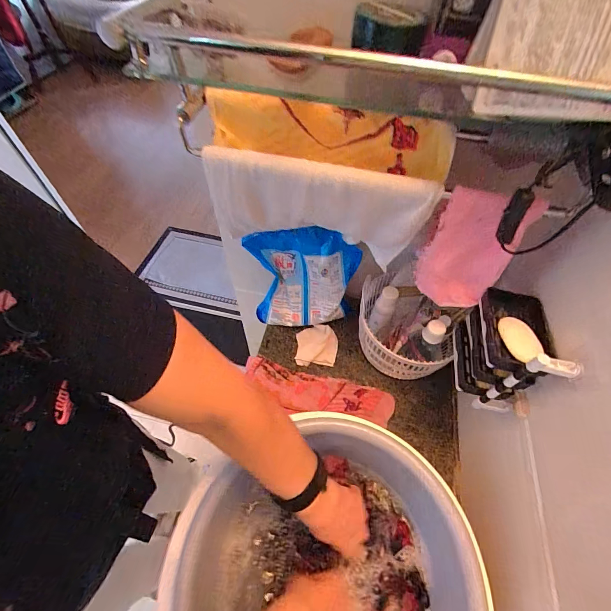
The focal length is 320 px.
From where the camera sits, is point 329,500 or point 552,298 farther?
point 552,298

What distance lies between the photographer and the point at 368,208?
44.2 centimetres

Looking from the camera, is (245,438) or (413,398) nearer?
(245,438)

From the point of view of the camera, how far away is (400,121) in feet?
1.324

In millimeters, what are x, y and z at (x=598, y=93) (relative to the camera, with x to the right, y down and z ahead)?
(249, -180, 273)

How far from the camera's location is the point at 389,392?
70.5 centimetres

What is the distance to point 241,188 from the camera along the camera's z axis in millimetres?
478

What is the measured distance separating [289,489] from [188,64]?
50.3 cm

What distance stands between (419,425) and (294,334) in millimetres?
334

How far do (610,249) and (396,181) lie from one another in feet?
0.958

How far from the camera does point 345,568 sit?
1.428ft

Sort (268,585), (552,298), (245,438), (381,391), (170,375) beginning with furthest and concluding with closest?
(381,391), (552,298), (268,585), (245,438), (170,375)

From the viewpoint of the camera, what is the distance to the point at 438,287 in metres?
0.513

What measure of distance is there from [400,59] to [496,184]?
0.928ft

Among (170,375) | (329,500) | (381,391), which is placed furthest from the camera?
(381,391)

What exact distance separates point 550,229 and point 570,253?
57 millimetres

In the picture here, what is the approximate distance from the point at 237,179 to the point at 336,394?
458 mm

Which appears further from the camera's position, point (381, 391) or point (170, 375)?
point (381, 391)

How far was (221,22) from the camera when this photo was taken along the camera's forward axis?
32.6 cm

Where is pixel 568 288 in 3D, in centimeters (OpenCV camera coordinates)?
(39.2, -2.5, 47.8)

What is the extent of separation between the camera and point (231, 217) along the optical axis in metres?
0.549

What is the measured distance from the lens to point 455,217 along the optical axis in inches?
17.00

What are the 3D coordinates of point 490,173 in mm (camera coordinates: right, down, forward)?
(268, -191, 465)
